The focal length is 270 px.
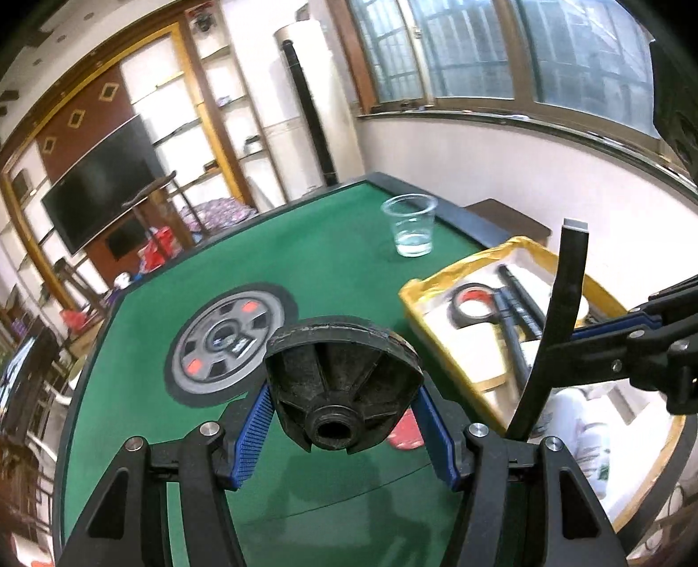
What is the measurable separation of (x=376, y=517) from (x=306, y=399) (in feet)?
0.482

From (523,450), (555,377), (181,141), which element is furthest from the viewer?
(181,141)

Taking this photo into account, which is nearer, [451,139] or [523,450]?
[523,450]

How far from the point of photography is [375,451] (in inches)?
7.72

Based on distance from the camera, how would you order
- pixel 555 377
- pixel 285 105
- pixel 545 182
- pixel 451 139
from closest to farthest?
pixel 555 377 → pixel 545 182 → pixel 451 139 → pixel 285 105

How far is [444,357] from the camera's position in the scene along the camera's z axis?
207 millimetres

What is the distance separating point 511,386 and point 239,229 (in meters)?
0.694

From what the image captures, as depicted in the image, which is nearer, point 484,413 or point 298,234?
point 484,413

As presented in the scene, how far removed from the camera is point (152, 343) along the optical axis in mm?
396

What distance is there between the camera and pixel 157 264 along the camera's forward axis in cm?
172.9

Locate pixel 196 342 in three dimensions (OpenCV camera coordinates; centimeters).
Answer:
(-23.4, 8.7, 36.5)

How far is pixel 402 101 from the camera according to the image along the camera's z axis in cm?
145.5

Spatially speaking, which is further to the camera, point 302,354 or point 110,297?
point 110,297

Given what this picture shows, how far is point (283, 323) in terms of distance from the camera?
352mm

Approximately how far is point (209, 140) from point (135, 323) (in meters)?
1.878

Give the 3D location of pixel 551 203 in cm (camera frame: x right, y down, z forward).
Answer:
(76.8, -31.8, 79.6)

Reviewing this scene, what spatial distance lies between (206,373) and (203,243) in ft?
1.690

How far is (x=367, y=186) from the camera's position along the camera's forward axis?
696 mm

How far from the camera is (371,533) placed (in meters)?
0.140

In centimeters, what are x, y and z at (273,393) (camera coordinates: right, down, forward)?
(-2.9, 4.1, 9.5)

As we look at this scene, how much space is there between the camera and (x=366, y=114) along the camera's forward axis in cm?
179.6

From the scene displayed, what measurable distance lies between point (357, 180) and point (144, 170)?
75.06 inches

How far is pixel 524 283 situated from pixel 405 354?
268 millimetres
